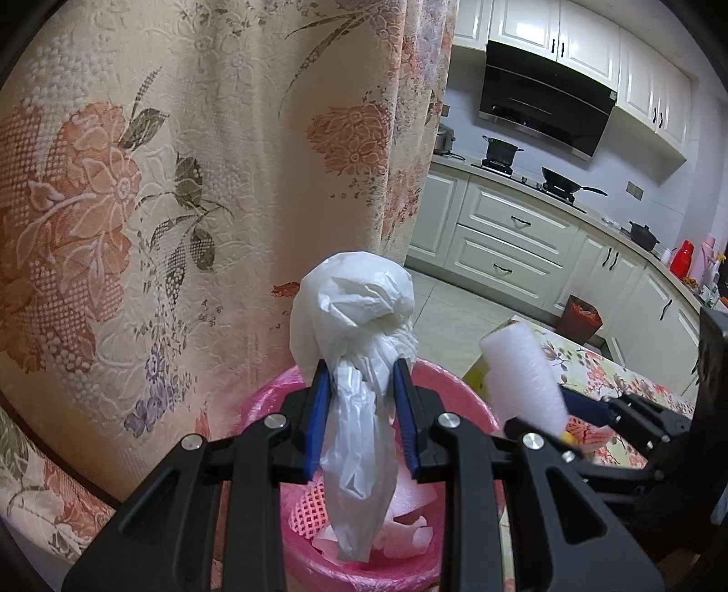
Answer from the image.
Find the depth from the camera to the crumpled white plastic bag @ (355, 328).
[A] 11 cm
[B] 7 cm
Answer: [A]
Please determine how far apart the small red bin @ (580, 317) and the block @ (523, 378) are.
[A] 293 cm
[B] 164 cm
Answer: [B]
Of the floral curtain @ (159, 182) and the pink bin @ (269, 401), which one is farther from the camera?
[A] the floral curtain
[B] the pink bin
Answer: [B]
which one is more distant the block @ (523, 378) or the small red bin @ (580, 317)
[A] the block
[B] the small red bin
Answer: [B]
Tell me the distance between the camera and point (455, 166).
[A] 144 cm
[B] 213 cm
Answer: [A]
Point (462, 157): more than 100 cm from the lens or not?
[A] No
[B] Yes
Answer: [B]
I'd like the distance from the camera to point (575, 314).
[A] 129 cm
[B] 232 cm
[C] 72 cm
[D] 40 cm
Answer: [A]
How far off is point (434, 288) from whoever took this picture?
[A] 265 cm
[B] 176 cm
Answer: [B]
